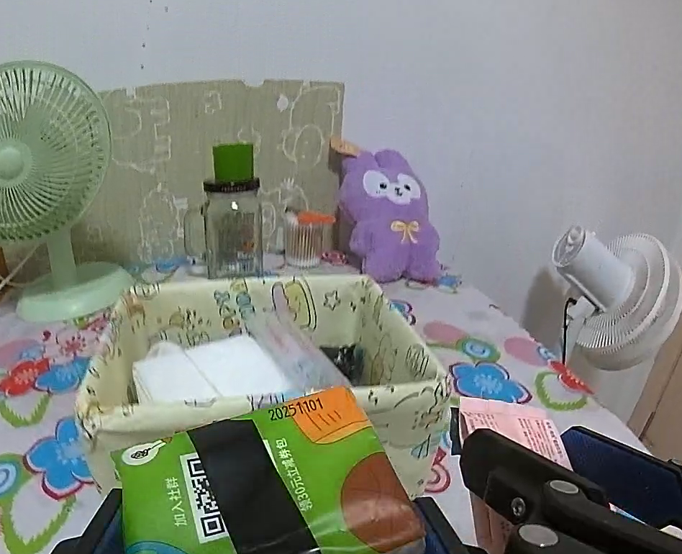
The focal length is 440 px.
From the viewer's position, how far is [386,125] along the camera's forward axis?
0.708 meters

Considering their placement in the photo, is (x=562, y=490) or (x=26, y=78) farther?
(x=26, y=78)

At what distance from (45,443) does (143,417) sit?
0.178 m

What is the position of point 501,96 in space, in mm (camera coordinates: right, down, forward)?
(305, -349, 745)

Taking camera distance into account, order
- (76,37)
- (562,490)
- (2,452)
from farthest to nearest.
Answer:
1. (76,37)
2. (2,452)
3. (562,490)

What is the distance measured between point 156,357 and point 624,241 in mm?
908

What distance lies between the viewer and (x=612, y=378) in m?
1.127

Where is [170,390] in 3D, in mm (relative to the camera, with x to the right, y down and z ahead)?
(-98, 63, 235)

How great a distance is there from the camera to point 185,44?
0.571 m

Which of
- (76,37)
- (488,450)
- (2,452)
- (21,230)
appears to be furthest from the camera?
(76,37)

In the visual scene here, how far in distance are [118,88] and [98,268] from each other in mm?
279

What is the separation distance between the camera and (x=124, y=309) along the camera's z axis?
0.287 meters

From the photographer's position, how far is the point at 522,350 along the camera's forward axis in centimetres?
47.4

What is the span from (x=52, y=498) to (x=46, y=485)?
16mm

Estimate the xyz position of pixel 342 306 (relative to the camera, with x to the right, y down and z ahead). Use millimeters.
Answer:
(1, 24, 354)

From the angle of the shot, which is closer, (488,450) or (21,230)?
(488,450)

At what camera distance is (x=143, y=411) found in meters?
0.179

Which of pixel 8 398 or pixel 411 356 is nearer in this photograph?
pixel 411 356

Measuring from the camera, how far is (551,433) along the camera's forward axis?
0.450 ft

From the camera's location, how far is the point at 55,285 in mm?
508

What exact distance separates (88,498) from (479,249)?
780mm

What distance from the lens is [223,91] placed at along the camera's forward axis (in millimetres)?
615

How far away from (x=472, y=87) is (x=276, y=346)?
25.73 inches
